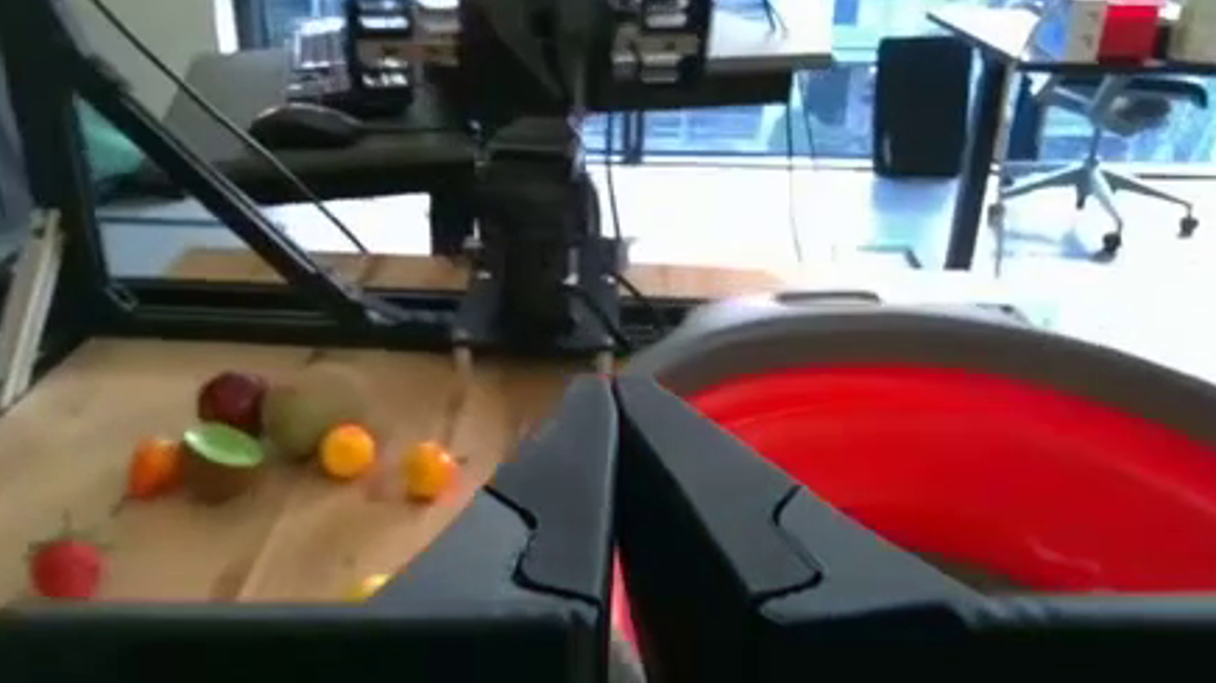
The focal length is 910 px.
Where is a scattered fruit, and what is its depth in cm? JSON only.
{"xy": [224, 455], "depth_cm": 52.2}
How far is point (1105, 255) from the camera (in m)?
2.985
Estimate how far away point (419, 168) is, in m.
0.982
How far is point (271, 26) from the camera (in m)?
3.767
